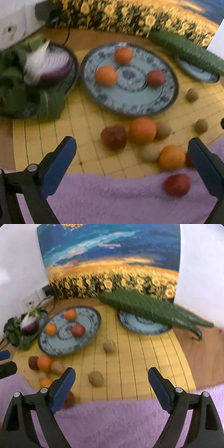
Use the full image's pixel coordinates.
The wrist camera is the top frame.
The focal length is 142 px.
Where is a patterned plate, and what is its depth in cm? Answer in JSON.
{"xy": [161, 102], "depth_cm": 22.9}
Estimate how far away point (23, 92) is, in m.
0.132
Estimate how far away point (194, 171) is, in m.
0.164
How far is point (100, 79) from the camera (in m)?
0.211
